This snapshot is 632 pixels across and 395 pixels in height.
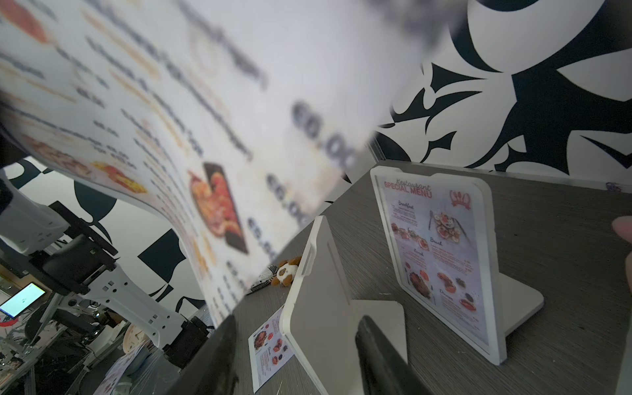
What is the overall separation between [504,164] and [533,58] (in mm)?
207

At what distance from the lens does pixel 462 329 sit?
28.7 centimetres

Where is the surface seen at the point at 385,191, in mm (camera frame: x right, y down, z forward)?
(121, -11, 330)

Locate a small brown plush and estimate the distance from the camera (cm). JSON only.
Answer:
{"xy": [284, 273], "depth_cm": 62.6}

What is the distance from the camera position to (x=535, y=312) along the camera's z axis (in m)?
0.272

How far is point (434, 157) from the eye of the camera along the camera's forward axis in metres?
0.646

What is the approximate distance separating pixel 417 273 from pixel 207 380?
343 mm

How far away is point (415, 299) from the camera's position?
1.227ft

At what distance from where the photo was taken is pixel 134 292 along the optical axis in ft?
1.468

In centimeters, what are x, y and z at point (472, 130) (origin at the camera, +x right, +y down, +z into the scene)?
(38.3, -14.5, 50.1)

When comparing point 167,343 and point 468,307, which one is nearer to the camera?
point 468,307

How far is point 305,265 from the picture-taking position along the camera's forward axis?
10.64 inches

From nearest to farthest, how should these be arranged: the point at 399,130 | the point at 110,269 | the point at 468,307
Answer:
1. the point at 468,307
2. the point at 110,269
3. the point at 399,130

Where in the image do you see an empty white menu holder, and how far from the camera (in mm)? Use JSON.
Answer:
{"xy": [318, 308], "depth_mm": 274}

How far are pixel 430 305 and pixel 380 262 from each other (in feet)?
0.480

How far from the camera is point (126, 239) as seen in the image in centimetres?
73.4

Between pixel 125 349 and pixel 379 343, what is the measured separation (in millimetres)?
1190

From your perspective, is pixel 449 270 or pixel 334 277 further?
pixel 334 277

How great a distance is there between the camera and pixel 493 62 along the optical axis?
1.276ft
